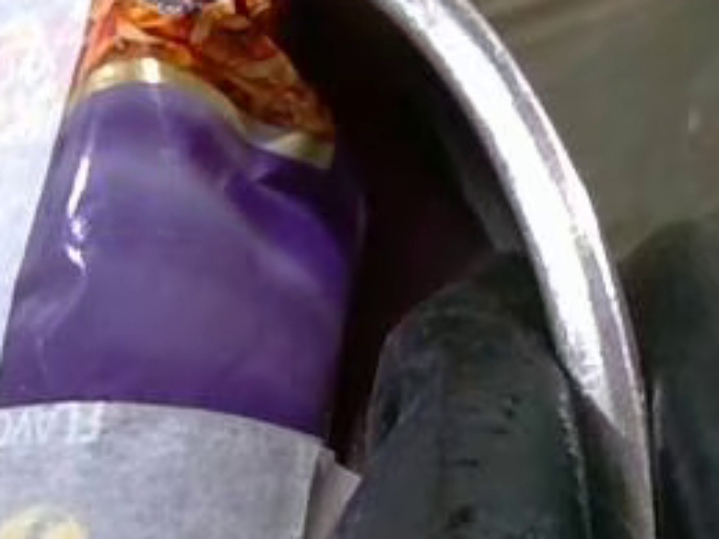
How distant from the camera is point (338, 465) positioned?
103 mm

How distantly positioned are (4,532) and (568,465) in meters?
0.06

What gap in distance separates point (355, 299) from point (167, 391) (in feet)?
0.08

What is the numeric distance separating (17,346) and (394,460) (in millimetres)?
46

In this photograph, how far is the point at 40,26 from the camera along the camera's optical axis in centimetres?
12.5

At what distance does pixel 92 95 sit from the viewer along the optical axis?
0.11 meters

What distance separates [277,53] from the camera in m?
0.12

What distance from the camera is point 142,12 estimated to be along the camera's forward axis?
0.381 ft

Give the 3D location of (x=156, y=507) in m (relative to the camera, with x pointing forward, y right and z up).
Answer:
(0.097, -0.017, -0.020)

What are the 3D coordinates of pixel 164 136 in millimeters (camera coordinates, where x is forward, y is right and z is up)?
(111, -18, 13)

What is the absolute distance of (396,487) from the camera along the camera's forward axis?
6.9 cm

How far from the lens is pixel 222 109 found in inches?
4.49

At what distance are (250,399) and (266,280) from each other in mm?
12

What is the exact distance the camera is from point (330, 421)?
106mm

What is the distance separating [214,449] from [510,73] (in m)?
0.04

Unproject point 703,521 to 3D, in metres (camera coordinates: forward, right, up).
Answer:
(0.061, 0.019, -0.014)

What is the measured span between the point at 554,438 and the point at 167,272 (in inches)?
1.93

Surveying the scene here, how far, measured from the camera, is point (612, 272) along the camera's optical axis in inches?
3.16
